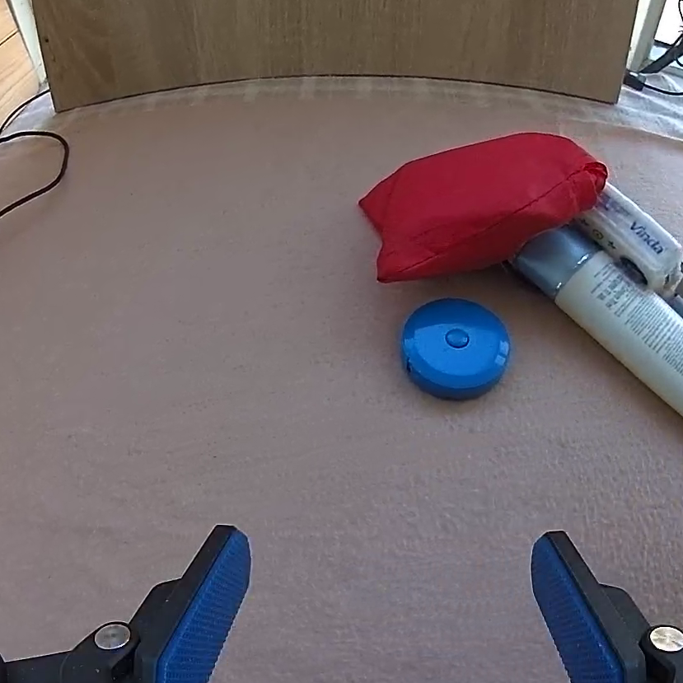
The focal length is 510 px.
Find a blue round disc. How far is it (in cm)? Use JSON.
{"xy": [454, 344], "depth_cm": 22.5}
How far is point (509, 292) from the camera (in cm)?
25.7
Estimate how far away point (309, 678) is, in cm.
16.9
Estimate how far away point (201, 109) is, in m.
0.351
